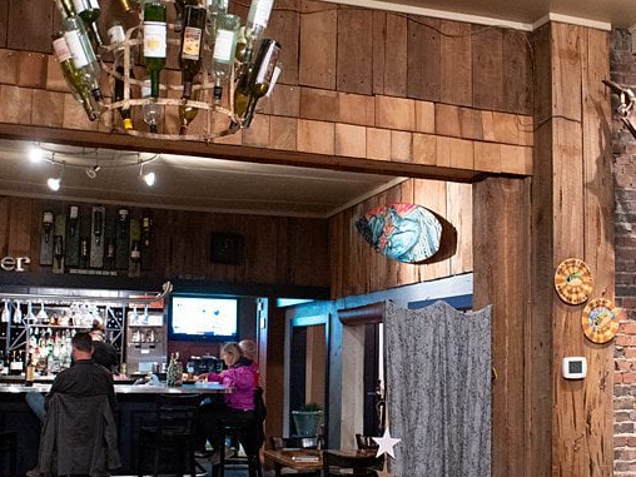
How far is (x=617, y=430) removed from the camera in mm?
4918

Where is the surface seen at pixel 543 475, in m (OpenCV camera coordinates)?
(1.34, 1.40, 4.76)

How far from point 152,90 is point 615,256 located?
3.28 m

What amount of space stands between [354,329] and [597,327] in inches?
212

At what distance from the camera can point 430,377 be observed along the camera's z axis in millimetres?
4879

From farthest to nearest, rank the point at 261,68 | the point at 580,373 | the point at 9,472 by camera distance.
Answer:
1. the point at 9,472
2. the point at 580,373
3. the point at 261,68

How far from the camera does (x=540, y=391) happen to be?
487 cm

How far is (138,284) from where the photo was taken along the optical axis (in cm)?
1010

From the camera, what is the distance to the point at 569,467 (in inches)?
187

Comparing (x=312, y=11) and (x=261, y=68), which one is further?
(x=312, y=11)

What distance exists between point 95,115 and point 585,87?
3.25 metres

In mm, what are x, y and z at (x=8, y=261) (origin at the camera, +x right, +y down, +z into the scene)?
(-3497, 268, 9565)

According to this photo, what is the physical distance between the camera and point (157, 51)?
2.92m

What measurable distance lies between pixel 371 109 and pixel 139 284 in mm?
5879

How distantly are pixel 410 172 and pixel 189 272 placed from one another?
18.6 feet

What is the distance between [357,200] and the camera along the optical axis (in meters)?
9.77

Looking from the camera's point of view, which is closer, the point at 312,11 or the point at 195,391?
the point at 312,11

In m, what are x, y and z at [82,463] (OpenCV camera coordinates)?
(-2.01, 1.93, 7.05)

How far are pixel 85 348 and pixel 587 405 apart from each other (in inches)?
176

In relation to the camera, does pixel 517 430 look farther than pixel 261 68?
Yes

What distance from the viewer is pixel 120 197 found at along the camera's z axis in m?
9.99

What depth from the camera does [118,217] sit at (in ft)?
33.4

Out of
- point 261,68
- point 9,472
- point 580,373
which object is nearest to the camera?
point 261,68
